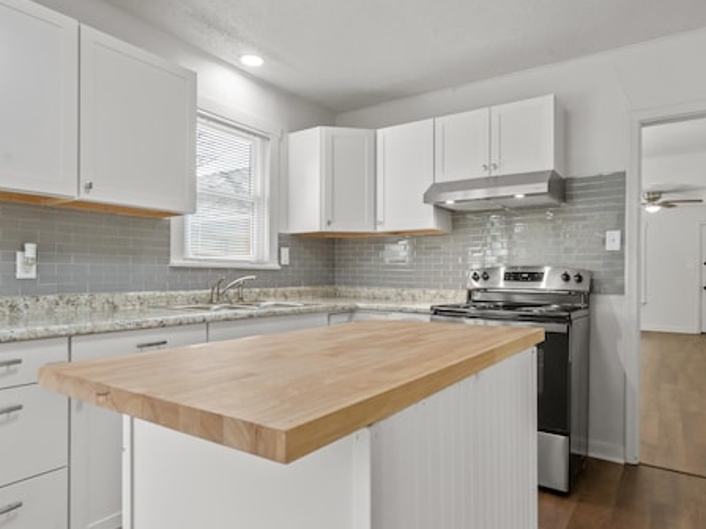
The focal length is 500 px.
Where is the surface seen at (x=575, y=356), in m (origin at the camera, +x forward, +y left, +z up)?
(2.75, -1.21, -0.50)

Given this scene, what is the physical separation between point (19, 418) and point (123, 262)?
1.15 metres

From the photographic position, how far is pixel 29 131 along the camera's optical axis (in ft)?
6.51

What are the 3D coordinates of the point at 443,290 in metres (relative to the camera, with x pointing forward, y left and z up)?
(3.80, -0.68, -0.20)

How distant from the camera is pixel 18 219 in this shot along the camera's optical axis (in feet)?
7.33

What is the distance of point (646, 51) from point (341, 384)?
326 cm

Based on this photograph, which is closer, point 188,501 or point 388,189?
point 188,501

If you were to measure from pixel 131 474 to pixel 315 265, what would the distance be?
3.19 meters

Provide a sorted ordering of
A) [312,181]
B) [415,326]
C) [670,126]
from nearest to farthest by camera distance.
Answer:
1. [415,326]
2. [312,181]
3. [670,126]

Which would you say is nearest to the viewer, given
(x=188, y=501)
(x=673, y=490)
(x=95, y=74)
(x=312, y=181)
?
(x=188, y=501)

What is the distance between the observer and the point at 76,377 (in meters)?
0.81

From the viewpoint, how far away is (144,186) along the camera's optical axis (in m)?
2.43

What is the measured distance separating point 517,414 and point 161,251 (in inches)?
88.8

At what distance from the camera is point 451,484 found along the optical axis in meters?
0.96

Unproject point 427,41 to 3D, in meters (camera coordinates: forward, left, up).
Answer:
(3.04, -0.44, 1.33)

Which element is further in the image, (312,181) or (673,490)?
(312,181)

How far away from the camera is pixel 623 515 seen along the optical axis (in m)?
2.35

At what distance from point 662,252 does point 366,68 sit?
26.4 feet

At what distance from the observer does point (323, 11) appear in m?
2.69

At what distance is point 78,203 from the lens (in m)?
2.32

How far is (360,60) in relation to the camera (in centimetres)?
331

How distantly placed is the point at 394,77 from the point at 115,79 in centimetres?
197

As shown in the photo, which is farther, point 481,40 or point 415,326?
point 481,40
